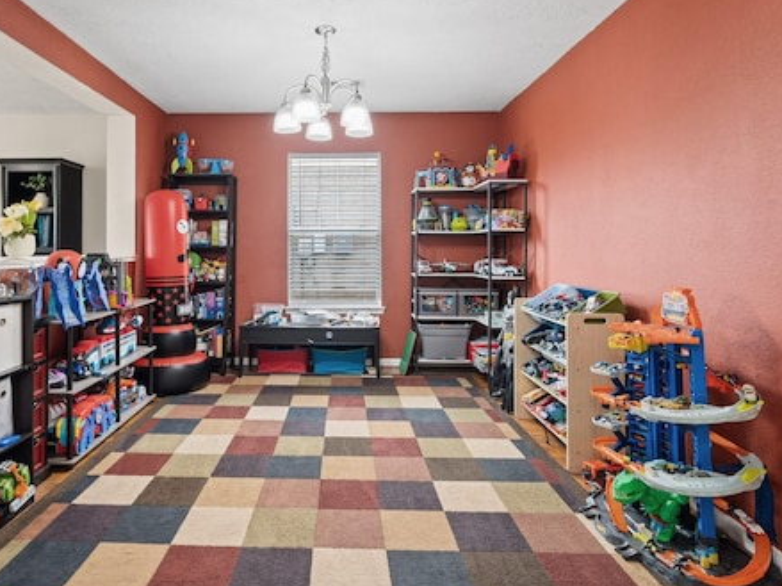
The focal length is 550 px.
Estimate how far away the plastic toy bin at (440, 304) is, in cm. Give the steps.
Edges: (416, 302), (459, 303)
True size ≈ 43.8 cm
Apparent size = √((459 - 416)² + (303 - 302)²) = 43 px
Distance from the camera = focal length × true size / apparent size = 550 × 43.8 / 43 = 560.2 cm
